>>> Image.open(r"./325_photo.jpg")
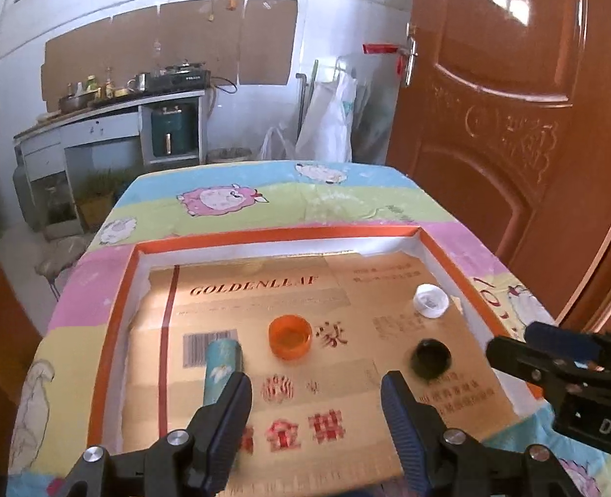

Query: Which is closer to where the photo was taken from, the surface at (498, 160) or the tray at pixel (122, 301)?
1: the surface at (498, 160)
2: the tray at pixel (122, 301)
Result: 2: the tray at pixel (122, 301)
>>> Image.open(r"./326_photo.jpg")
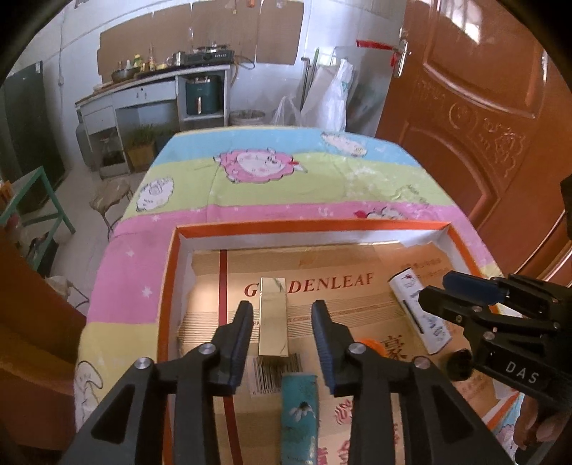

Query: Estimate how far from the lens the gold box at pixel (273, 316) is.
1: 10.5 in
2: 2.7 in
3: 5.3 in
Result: 3: 5.3 in
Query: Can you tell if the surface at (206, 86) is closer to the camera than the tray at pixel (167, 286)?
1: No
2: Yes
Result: 1: No
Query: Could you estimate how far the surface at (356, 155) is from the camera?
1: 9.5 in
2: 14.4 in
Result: 2: 14.4 in
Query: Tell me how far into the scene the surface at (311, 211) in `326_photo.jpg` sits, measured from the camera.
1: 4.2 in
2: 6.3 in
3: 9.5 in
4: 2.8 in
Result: 3: 9.5 in
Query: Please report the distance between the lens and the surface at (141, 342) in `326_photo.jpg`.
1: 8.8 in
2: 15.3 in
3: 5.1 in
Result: 3: 5.1 in
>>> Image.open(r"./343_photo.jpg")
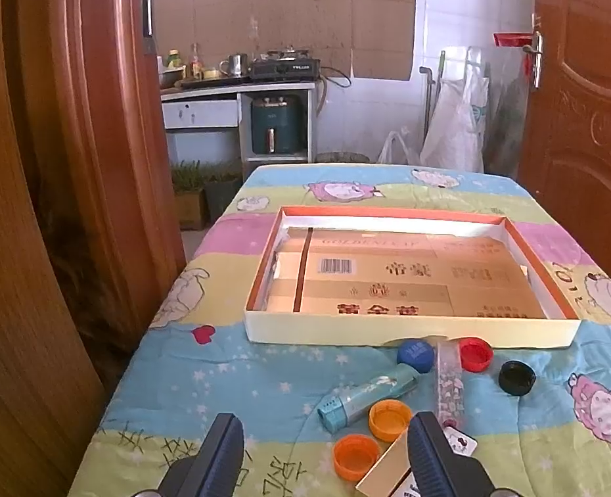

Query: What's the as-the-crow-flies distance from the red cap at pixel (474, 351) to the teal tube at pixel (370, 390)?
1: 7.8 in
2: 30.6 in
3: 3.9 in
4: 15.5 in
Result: 3: 3.9 in
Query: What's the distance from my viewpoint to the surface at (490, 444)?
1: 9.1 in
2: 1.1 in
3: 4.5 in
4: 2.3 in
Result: 1: 9.1 in
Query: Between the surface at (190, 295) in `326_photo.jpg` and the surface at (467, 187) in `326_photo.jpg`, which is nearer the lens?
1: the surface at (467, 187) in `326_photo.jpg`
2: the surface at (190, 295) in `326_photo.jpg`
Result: 2: the surface at (190, 295) in `326_photo.jpg`
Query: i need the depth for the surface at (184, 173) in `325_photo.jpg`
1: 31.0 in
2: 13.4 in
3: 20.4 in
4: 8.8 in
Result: 3: 20.4 in
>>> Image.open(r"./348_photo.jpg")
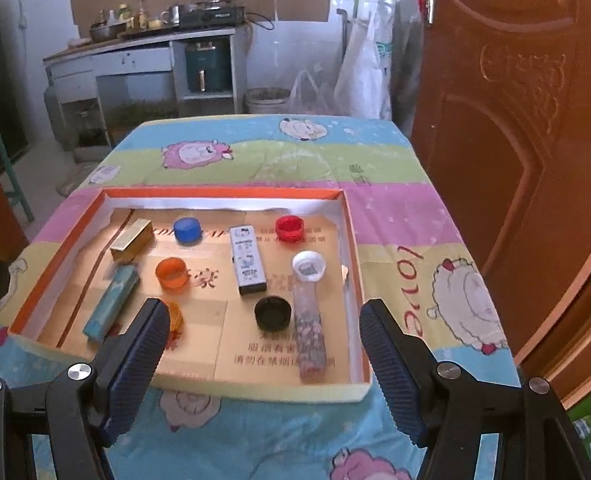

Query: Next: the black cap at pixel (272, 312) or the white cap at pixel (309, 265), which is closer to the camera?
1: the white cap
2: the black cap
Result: 2: the black cap
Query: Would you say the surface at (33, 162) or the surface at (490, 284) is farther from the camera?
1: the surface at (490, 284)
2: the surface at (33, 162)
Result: 2: the surface at (33, 162)
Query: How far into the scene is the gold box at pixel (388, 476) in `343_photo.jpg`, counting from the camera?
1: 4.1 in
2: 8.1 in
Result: 2: 8.1 in
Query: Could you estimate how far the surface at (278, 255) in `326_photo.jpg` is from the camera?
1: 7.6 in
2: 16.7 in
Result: 1: 7.6 in
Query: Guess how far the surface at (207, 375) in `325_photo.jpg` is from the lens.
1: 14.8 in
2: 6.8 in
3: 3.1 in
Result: 2: 6.8 in
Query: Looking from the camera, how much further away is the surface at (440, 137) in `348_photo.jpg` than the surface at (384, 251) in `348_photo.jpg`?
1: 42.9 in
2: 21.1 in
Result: 2: 21.1 in
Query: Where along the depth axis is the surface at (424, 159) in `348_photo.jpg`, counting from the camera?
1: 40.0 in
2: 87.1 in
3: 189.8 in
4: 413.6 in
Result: 1: 40.0 in
